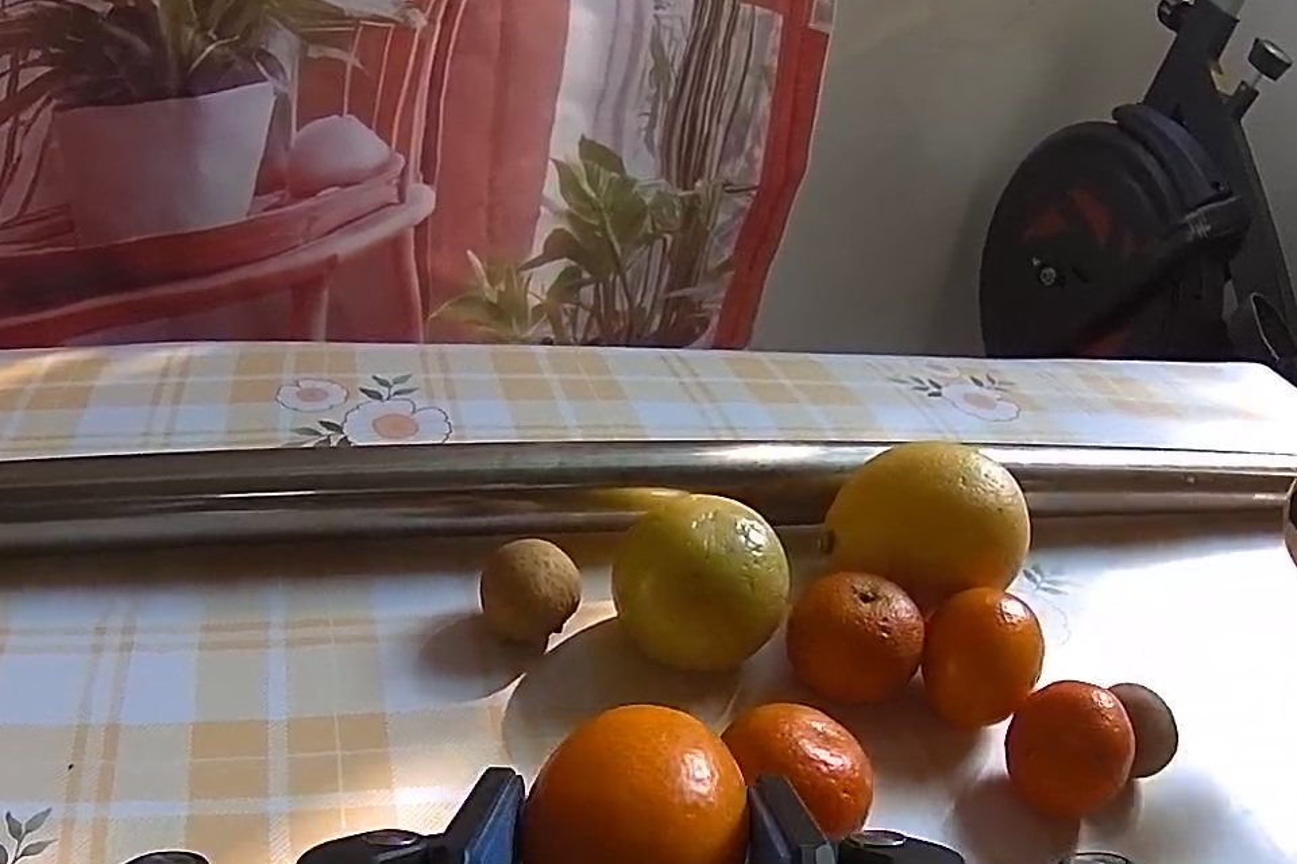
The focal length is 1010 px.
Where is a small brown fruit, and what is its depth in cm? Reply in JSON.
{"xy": [531, 582], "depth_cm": 26.3}
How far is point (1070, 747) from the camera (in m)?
0.236
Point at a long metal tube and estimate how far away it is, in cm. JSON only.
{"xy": [547, 485], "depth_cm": 29.7}
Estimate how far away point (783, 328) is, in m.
1.510
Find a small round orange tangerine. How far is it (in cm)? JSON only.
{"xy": [981, 637], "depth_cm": 26.1}
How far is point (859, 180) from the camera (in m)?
1.400
